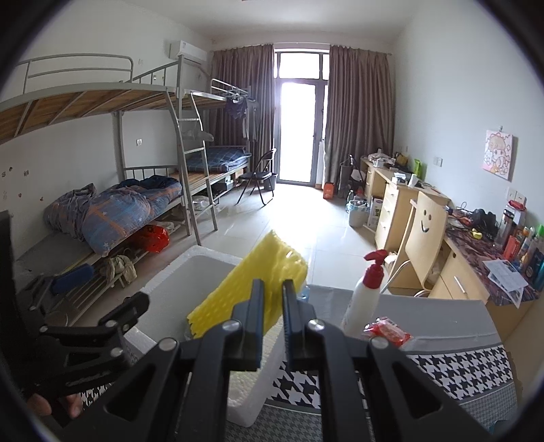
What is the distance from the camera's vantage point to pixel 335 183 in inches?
131.52

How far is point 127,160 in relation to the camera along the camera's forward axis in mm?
2011

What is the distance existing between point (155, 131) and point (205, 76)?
67.48 inches

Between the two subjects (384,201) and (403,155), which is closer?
(384,201)

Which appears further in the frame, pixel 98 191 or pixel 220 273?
pixel 98 191

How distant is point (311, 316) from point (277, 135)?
12.399ft

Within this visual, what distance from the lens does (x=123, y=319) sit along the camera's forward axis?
110mm

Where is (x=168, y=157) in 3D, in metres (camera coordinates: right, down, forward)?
(-1.604, -1.152, 2.796)

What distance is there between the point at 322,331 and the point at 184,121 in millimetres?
1959

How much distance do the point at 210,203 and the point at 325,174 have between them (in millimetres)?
2133

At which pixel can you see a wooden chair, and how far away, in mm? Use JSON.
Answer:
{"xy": [422, 235], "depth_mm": 947}

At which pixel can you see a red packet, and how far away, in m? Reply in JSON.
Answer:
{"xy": [388, 332], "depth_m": 0.310}

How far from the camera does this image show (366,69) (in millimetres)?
2436

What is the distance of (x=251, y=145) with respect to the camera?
348.0 cm

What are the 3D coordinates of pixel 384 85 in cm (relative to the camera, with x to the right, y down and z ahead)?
(188.5, -245.9, 247.9)

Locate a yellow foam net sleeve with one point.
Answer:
[248,286]

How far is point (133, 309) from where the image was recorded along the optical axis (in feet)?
0.407

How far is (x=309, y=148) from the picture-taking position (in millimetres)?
3482

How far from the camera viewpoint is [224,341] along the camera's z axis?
0.216 feet

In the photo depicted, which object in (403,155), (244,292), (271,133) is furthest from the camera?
(271,133)
